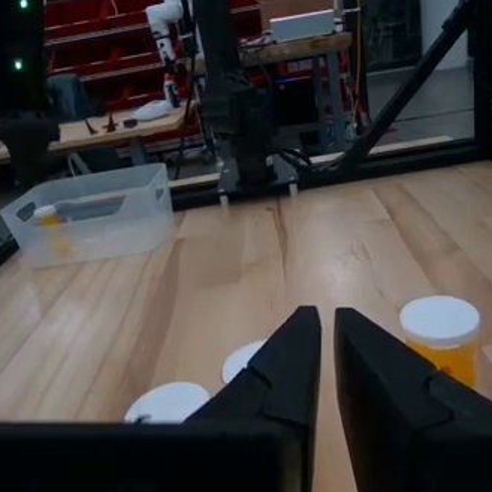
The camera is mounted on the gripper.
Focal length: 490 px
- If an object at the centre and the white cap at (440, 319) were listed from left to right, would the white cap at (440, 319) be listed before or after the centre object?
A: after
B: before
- A
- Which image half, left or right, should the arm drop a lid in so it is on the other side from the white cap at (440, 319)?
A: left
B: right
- A
